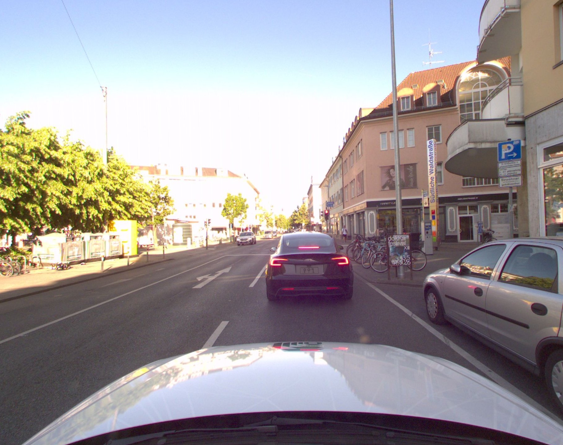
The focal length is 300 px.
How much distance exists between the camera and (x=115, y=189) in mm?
19953

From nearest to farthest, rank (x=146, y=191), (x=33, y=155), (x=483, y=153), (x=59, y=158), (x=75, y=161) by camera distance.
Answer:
(x=483, y=153) < (x=33, y=155) < (x=59, y=158) < (x=75, y=161) < (x=146, y=191)

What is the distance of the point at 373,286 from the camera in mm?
7529

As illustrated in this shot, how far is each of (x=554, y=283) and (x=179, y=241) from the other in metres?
37.8

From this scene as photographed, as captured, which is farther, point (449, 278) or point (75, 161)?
point (75, 161)

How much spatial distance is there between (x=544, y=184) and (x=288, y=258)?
7.35 meters

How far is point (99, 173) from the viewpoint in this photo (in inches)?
743

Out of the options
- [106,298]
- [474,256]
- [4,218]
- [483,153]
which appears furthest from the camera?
[4,218]

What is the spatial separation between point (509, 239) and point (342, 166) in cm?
3779

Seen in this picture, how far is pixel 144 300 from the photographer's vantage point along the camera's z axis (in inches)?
279

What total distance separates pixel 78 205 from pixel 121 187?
13.6ft

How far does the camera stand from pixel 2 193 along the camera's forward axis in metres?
12.1

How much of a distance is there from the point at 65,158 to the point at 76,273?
6.12 meters

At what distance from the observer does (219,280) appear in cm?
931

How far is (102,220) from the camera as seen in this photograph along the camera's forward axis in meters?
19.2

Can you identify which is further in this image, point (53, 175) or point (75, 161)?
point (75, 161)

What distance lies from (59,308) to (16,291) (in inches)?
159

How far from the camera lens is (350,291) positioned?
6.29 meters

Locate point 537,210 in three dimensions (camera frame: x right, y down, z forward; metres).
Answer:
(7.03, -0.33, 7.98)

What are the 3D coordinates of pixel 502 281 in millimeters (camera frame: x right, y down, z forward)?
(2326, 609, 3060)

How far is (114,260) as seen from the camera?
60.5 ft

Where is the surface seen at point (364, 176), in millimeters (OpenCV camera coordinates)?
(7785, -4240, 27930)
